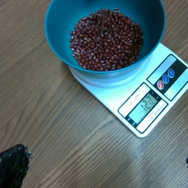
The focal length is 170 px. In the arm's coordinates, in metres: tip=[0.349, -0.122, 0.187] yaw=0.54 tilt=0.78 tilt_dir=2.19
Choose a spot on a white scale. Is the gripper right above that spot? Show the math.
White scale: at (152, 105)
Where the gripper would land: (118, 151)
Offset right in the image ≈ 0.056 m
Offset up in the image ≈ 0.074 m
Image right, in the arm's axes = (cos(yaw), sin(yaw)) = (cos(0.54), sin(0.54)) = (0.858, 0.514)
Image up, in the arm's axes = (-sin(yaw), cos(yaw)) = (-0.514, 0.858)
Move = offset right * image right + offset up * image up = 0.056 * (0.858, 0.514) + 0.074 * (-0.514, 0.858) = (0.010, 0.092) m
New position = tip + move = (0.349, -0.122) + (0.010, 0.092) = (0.359, -0.030) m
Length of the move = sqrt(0.010^2 + 0.092^2) = 0.093 m
Lined up (within 0.02 m)? 0.093 >= 0.02, so no
